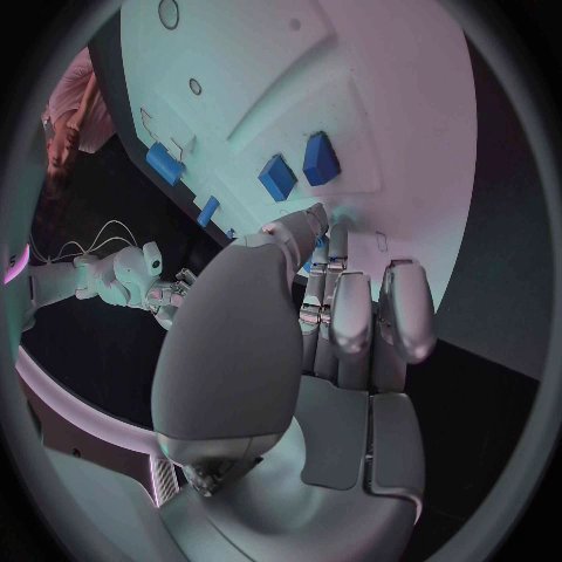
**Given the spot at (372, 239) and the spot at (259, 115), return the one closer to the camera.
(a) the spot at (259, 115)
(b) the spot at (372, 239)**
(a)

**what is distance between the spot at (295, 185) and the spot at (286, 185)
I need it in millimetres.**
13 millimetres.

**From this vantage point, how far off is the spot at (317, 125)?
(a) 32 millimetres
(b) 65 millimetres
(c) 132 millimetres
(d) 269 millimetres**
(b)

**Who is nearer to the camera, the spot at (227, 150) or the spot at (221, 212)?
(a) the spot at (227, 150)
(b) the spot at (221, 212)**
(a)

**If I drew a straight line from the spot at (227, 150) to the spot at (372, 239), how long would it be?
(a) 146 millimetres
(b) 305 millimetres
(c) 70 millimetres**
(a)

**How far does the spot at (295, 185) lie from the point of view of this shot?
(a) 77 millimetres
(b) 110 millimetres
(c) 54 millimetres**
(b)

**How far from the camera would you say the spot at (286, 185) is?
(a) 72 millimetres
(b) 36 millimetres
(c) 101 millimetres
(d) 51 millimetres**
(c)

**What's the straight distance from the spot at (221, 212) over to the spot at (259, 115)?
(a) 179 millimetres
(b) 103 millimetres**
(a)

